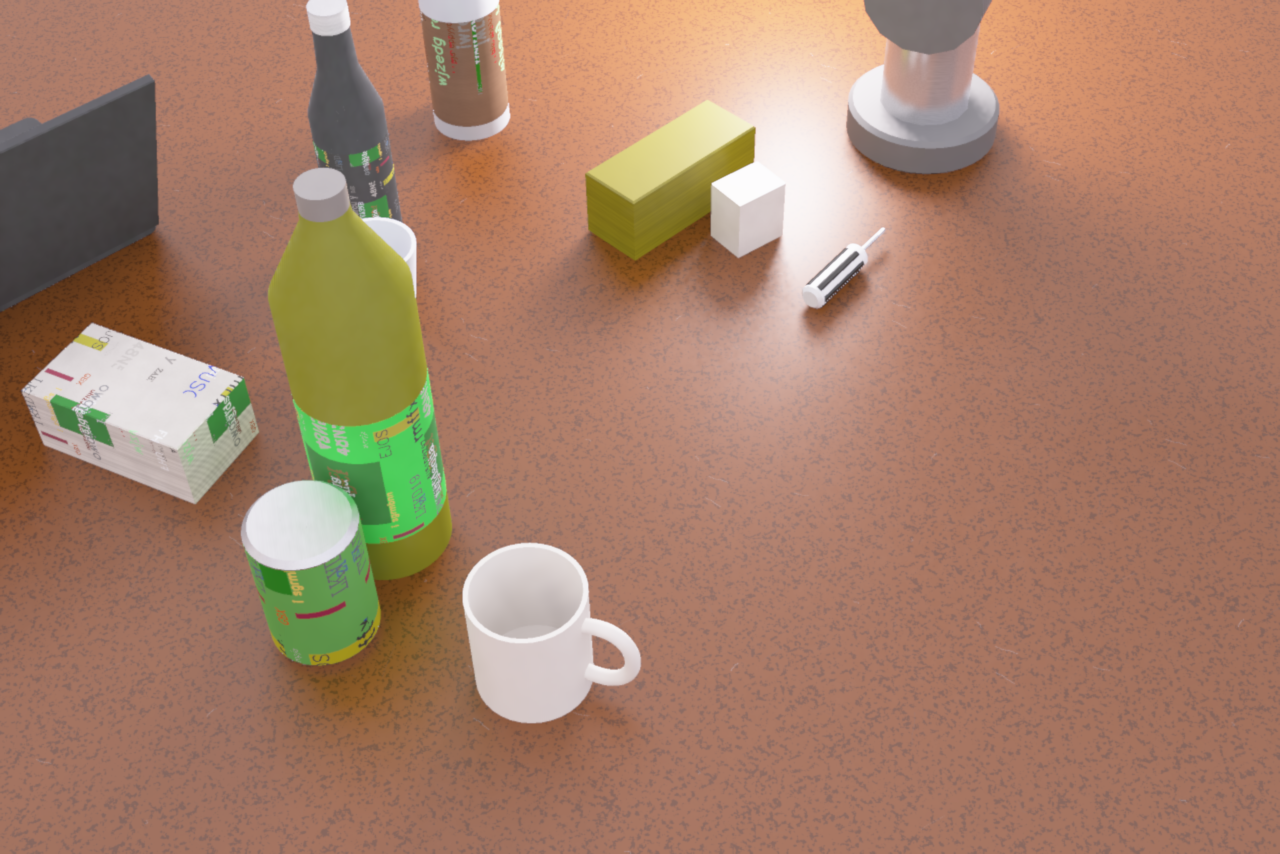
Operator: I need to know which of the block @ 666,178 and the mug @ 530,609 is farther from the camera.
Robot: The block
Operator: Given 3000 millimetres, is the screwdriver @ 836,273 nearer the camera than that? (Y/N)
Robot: Y
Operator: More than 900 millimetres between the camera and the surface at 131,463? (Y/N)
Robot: Y
